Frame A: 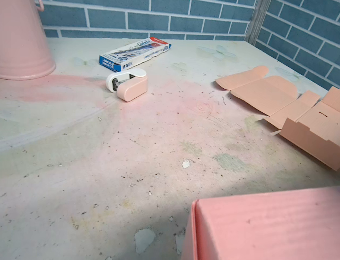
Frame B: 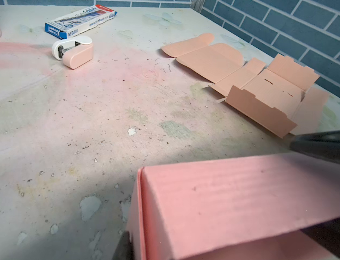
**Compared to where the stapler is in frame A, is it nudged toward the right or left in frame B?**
left

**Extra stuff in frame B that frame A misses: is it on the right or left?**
right

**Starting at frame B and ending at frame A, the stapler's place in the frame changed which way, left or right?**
right

